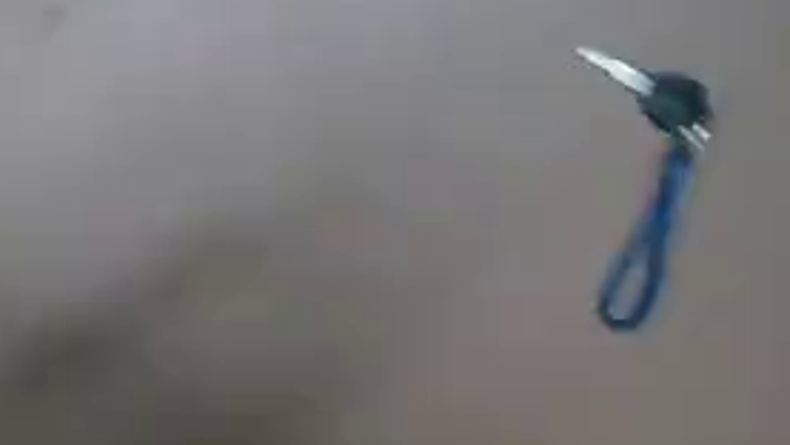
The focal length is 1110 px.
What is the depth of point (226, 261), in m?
0.546
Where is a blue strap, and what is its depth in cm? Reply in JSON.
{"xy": [643, 258], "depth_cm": 55.5}
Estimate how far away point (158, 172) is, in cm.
53.5
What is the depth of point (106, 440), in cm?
56.4
